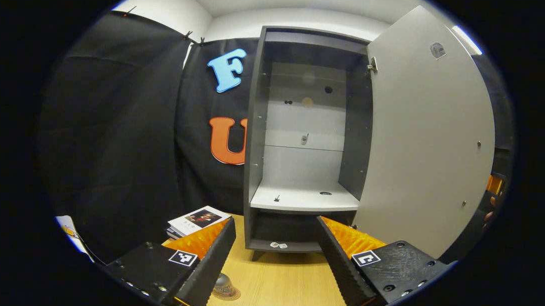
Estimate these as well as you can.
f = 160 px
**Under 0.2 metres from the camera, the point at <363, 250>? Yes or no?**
Yes.

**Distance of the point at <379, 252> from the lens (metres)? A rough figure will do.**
0.06 metres.

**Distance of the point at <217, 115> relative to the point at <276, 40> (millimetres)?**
614 millimetres.

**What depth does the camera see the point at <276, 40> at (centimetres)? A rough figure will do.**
37 centimetres.

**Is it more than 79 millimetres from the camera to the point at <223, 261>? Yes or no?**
Yes.

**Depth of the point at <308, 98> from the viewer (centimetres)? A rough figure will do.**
63 centimetres.

